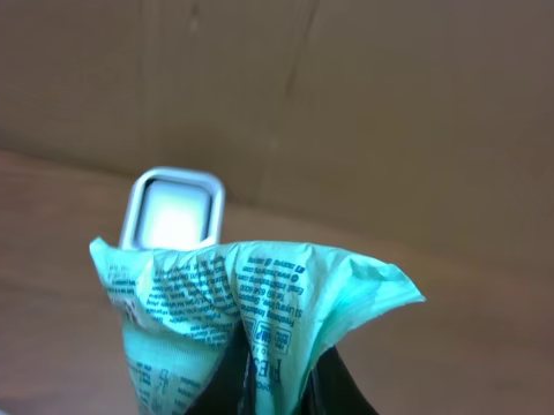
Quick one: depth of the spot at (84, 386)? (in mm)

about 332 mm

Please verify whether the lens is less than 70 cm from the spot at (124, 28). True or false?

true

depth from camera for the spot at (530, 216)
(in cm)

about 47.3 cm

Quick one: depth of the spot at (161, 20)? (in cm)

about 33.2 cm

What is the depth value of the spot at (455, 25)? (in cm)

about 31.0 cm

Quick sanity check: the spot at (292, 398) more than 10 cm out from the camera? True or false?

false

